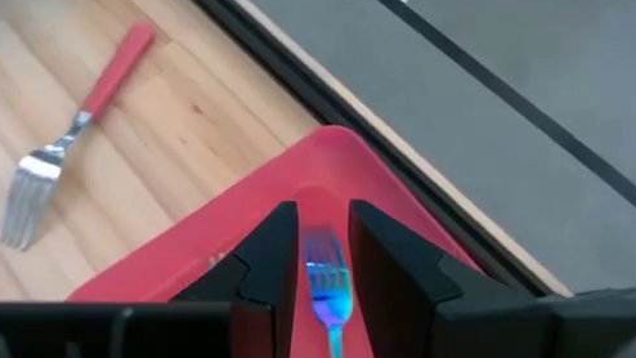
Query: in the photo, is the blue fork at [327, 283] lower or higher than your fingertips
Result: lower
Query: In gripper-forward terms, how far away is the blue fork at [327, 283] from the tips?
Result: 0.106 metres
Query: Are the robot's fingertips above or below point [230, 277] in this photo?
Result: above
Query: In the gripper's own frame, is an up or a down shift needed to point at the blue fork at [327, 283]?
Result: down
